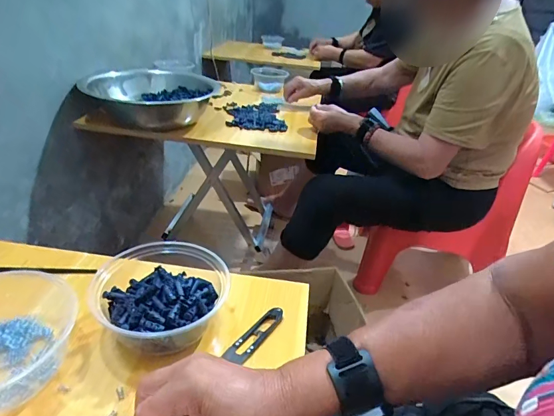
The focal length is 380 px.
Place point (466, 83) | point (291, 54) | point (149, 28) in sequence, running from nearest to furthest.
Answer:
point (466, 83)
point (149, 28)
point (291, 54)

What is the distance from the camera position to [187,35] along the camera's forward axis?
153.2 centimetres

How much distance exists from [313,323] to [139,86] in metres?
0.749

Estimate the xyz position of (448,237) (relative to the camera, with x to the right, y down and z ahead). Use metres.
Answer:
(0.477, 0.082, 1.058)

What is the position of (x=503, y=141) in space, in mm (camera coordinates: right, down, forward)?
(542, -158, 906)

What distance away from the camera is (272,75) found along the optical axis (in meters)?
1.246

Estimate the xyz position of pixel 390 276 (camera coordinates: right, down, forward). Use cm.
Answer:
(37.3, 22.7, 125.1)

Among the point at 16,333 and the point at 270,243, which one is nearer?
the point at 16,333

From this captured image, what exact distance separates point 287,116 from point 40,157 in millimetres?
654

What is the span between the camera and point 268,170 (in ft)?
5.030

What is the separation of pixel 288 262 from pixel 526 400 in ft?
3.318

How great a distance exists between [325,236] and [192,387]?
0.762 m

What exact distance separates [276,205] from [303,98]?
543 millimetres

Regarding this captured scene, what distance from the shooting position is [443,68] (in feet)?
2.954

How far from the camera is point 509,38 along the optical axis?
2.667 ft

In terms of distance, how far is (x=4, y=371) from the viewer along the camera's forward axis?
349mm

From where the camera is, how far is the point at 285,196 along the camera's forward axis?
5.186 feet

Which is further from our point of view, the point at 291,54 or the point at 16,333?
the point at 291,54

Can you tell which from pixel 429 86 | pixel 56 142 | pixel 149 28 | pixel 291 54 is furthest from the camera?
pixel 291 54

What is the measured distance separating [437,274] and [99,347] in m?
1.154

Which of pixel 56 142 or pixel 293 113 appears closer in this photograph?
pixel 56 142

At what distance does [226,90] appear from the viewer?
1.227 meters

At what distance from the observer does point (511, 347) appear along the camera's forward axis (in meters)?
0.292
